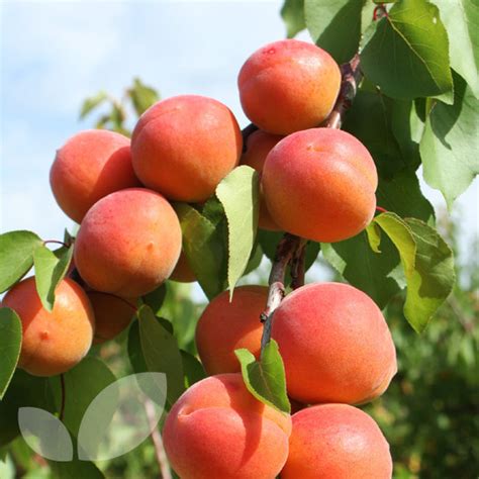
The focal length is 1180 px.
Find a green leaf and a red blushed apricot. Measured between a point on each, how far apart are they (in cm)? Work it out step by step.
Green leaf: pixel (240, 217), depth ~ 49.4 cm
Red blushed apricot: pixel (333, 345), depth ~ 45.5 cm
Offset in the image plane ~ 6.1 cm
Depth offset = 49.4 - 45.5 = 3.9 cm
Straight-line distance = sqrt(offset in the image plane**2 + depth offset**2) = sqrt(6.1**2 + 3.9**2) = 7.2 cm
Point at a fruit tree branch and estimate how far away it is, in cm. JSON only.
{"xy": [291, 242], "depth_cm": 51.3}
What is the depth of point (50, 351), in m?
0.514
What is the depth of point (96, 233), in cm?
51.8
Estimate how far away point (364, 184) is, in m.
0.493
